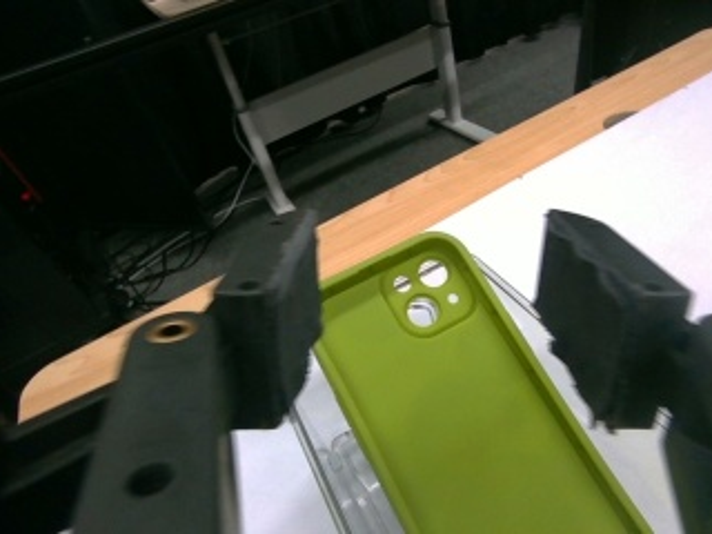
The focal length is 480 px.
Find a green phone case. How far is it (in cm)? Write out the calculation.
Location: (486, 459)
Opposite edges: (379, 476), (541, 370)
Span in pixels = sqrt((541 - 379)^2 + (476 - 370)^2) = 194 px
Actual span: about 7.3 cm
Depth = focal length * actual span / span in pixels = 480 * 7.3 / 194 = 18.1 cm
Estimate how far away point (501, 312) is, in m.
0.194
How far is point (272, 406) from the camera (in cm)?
8.3
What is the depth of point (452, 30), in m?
2.195
